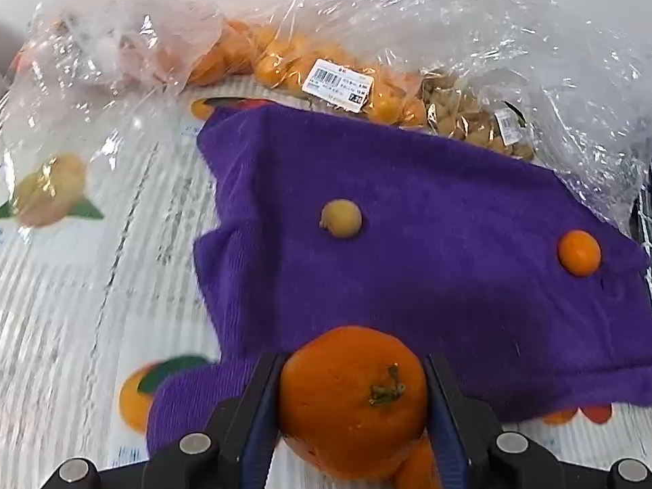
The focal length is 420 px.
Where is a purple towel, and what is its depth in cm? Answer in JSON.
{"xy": [427, 264], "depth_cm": 28.2}
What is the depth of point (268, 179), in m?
0.265
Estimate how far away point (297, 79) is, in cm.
35.5
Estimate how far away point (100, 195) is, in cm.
23.8
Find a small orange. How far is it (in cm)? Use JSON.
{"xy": [579, 252], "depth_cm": 31.1}
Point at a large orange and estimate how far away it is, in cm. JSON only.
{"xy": [352, 399], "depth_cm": 9.7}
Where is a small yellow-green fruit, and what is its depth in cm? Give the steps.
Pixel: (340, 218)
Endpoints: (320, 219), (362, 219)
Apparent size = 362 - 320 = 42 px
Physical size ≈ 2.7 cm
Distance from the camera = focal length · physical size / apparent size = 420 · 2.7 / 42 = 27.0 cm
